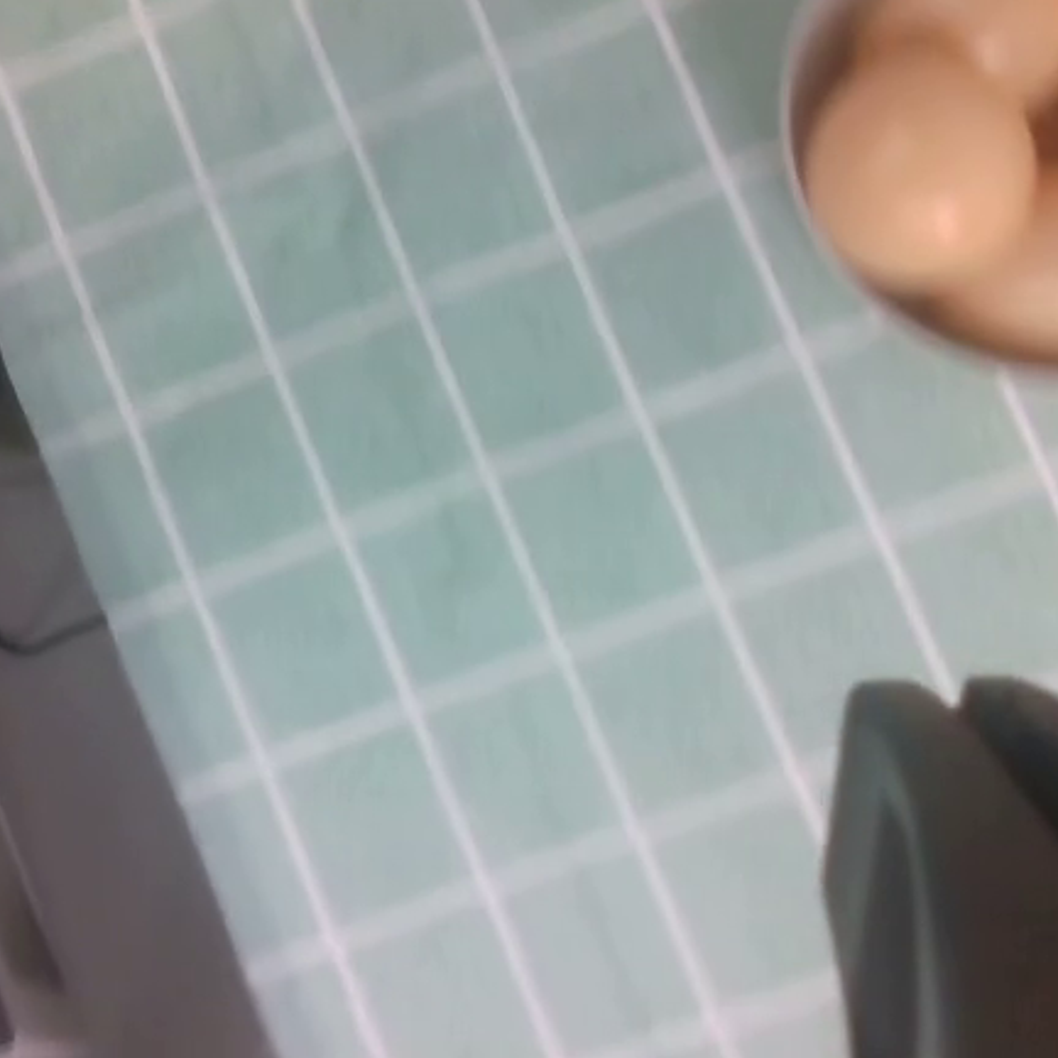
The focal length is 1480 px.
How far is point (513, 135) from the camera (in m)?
0.37
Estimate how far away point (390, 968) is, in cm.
36.2
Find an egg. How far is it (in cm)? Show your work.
Position in the image: (922, 167)
Edge pixels: (838, 88), (1003, 252)
Apparent size = √((1003 - 838)² + (252 - 88)²) = 233 px
True size ≈ 5.1 cm
Distance from the camera = focal length × true size / apparent size = 1480 × 5.1 / 233 = 32.4 cm
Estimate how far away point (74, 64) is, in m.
0.39
